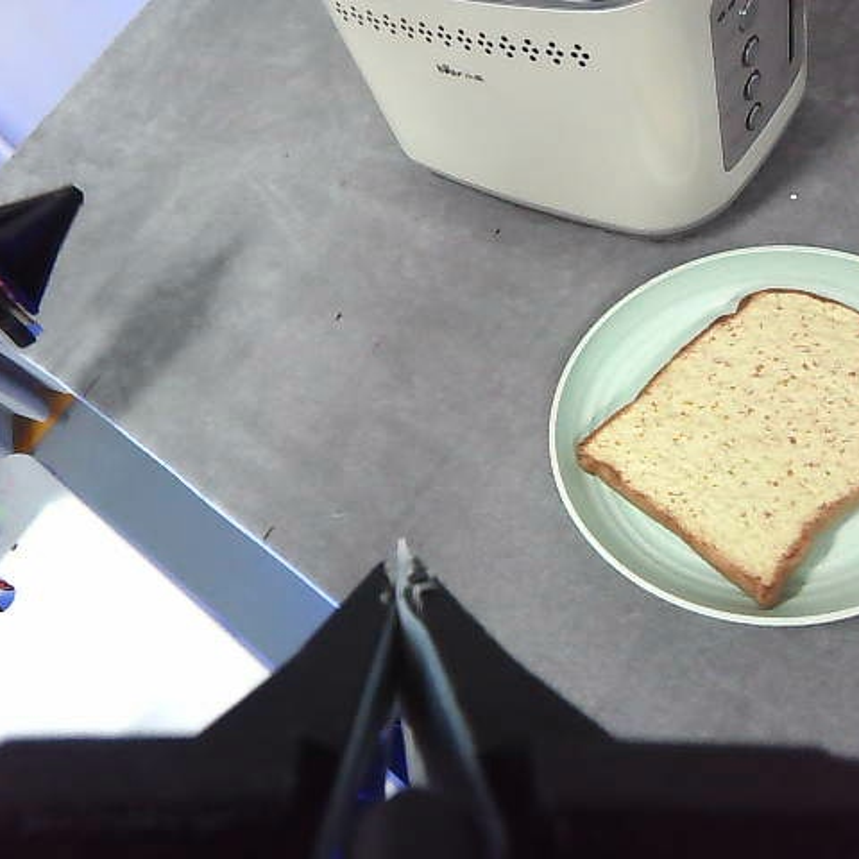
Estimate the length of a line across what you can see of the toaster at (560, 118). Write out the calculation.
Real span ≈ 23.7 cm
Edges: (385, 118), (790, 118)
Span in pixels = 790 − 385 = 405 px
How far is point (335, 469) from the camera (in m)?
0.496
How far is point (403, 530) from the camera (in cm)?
45.8
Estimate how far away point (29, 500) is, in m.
0.586
